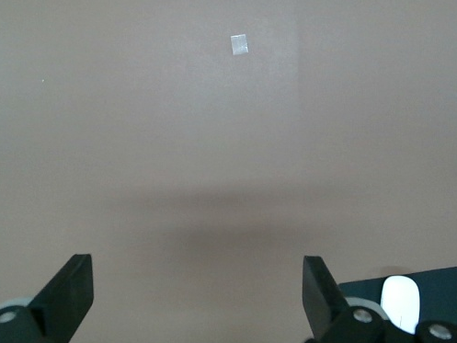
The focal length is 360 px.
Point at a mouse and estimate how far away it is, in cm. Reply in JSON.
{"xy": [400, 295], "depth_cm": 56.4}
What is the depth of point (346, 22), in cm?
55.6
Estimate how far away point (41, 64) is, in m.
0.581
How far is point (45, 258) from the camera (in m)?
0.597
